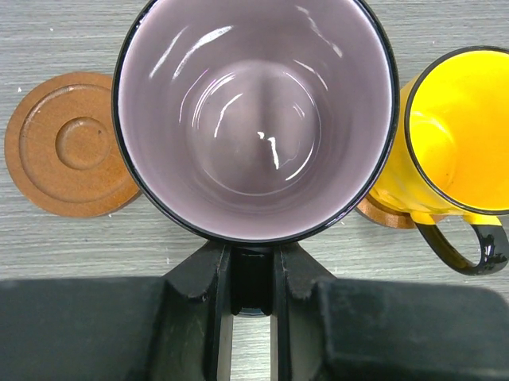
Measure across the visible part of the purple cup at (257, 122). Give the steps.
Actual span ~ 8.6 cm
Edges: (114, 122), (396, 122)
Span in the image = 396 - 114 = 282 px
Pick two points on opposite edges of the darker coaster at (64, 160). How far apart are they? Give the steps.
Actual span ~ 10.6 cm
Edges: (49, 80), (82, 216)
Span in the image = sqrt((82 - 49)**2 + (216 - 80)**2) = 140 px
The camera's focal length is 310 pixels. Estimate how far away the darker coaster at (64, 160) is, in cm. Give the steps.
Distance = focal length * actual span / span in the image = 310 * 10.6 / 140 = 23.5 cm
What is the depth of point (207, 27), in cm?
11.1
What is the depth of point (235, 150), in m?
0.138
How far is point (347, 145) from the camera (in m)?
0.115
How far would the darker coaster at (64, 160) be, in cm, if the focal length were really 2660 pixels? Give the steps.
Distance = focal length * actual span / span in the image = 2660 * 10.6 / 140 = 201.4 cm
